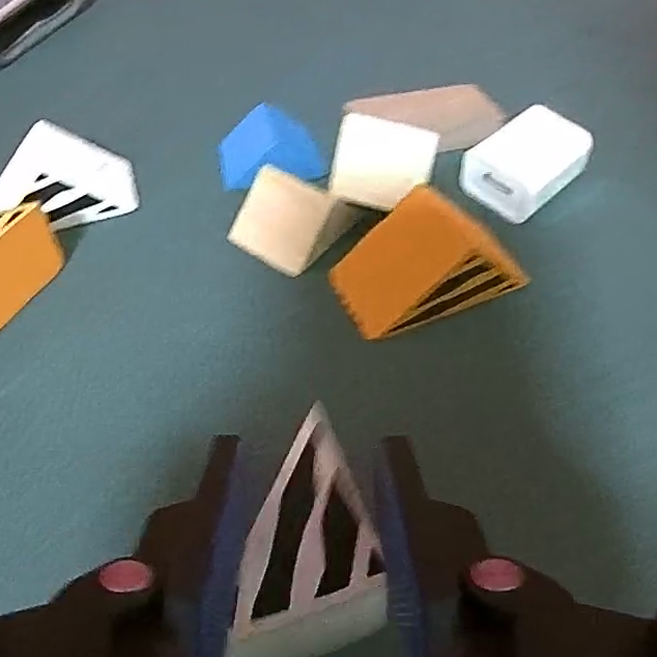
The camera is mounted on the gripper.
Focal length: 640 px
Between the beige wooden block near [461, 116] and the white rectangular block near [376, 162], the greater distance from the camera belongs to the beige wooden block.
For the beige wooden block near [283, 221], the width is 0.032 meters.
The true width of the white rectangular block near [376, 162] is 0.031 meters.
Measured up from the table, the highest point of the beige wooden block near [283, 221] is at 0.018 meters.
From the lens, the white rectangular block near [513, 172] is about 0.210 meters away.
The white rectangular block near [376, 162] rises 0.037 meters from the table.
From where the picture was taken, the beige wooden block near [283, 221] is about 0.204 meters away.
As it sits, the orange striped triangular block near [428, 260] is 0.028 meters tall.
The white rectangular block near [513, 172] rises 0.023 meters from the table.
